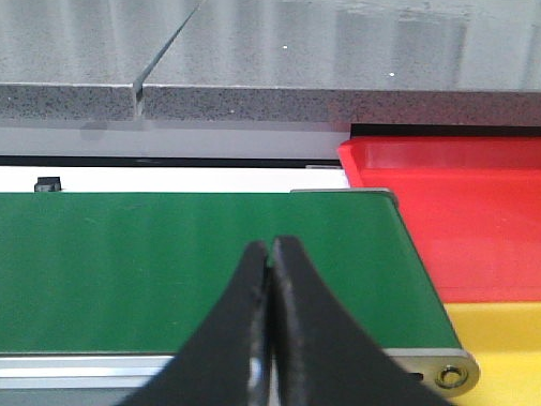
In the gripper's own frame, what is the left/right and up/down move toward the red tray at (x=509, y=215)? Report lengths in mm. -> 218 millimeters to the right; 164 millimeters down
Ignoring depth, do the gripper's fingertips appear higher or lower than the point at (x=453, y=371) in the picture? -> higher
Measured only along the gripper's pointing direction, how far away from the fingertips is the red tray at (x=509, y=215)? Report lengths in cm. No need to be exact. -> 32 centimeters
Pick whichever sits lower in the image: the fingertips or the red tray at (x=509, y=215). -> the fingertips
